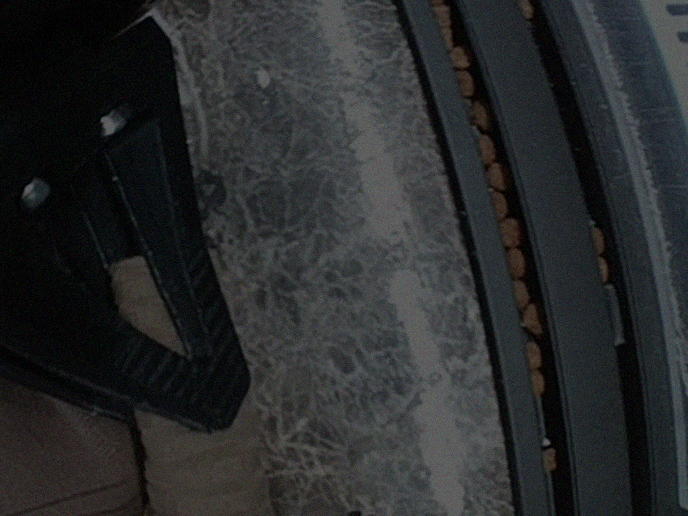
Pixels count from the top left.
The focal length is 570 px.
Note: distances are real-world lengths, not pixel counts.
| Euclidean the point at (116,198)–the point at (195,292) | 1 in |
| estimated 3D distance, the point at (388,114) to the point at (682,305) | 4 in |
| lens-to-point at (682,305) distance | 6 in |
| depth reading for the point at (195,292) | 4 in |
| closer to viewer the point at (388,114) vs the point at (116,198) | The point at (116,198) |
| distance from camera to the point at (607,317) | 6 in |
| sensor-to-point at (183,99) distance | 5 in |
